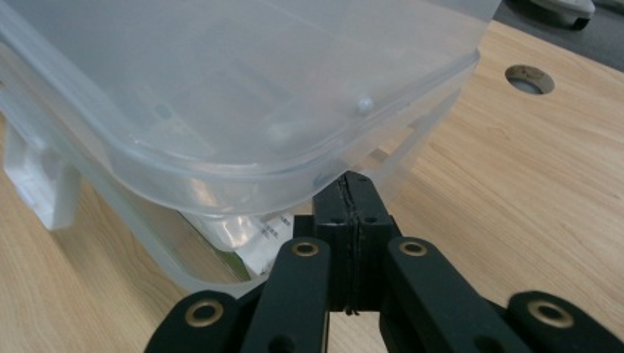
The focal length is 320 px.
Q1. How far do you reckon the spot at (197, 300) is from the spot at (136, 240) (m)? Leave out the unit.
A1. 0.200

Q2. How far do you reckon the spot at (443, 231) is from the spot at (559, 227) (m)? Leave out the unit.
A2. 0.091

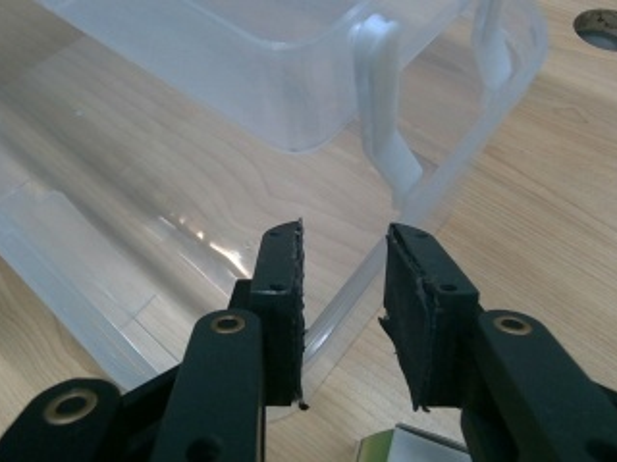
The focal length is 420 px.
Q3. How far do you reckon the spot at (51, 282) is from the spot at (614, 368) (m)? Leave out the unit.
A3. 0.278

Q4. How far do you reckon the spot at (355, 168) is from the spot at (276, 297) (m)? Leave out the unit.
A4. 0.187

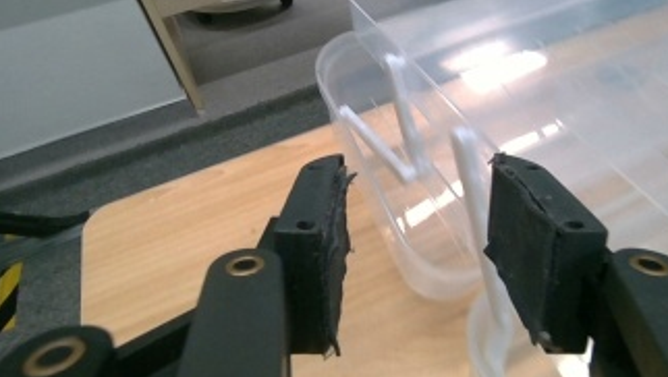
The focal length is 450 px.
Q5. How far do you reckon the spot at (382, 239) is from the spot at (415, 328) (m)? Leave out the unit.
A5. 0.079

Q6. How far do you reckon the spot at (216, 297) is from the spot at (40, 79) (m)? Leave out the unit.
A6. 1.425

